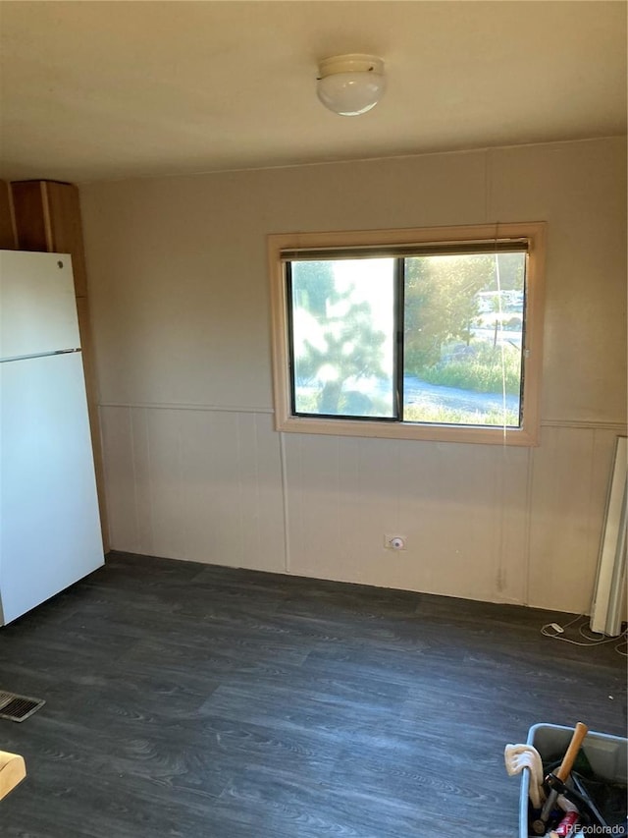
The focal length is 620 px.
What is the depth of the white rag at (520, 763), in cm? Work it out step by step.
Edge pixels: (526, 744), (535, 808)
Real size ≈ 18.4 cm
Size in the image = √((535 - 526)² + (808 - 744)²) = 65 px
Distance = focal length · real size / size in the image = 620 · 18.4 / 65 = 175.5 cm
